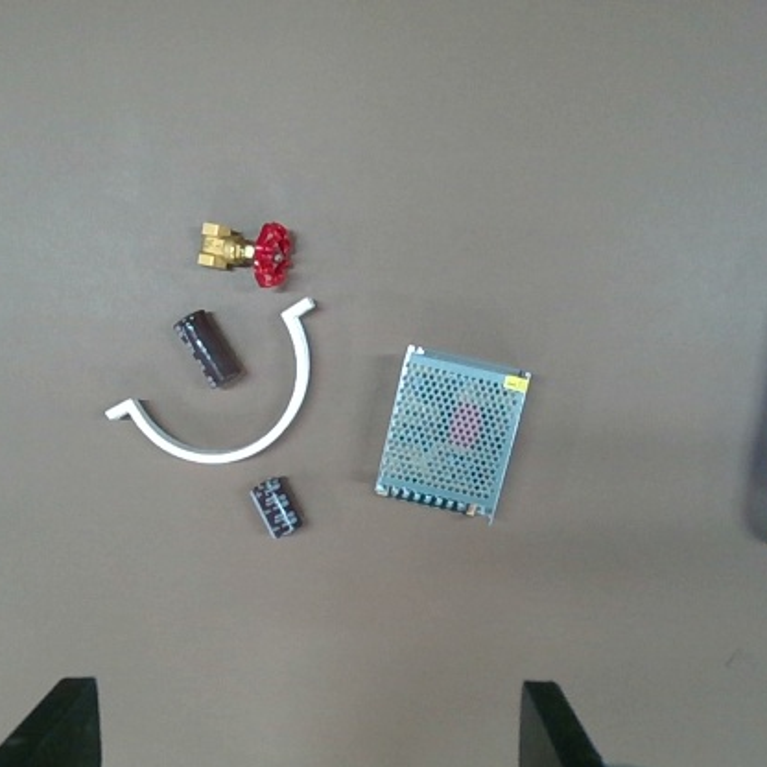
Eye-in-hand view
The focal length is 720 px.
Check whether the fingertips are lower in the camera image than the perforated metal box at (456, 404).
yes
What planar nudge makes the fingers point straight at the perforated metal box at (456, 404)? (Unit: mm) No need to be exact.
right by 91, up by 62
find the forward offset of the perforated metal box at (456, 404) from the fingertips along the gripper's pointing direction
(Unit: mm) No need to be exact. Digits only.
417
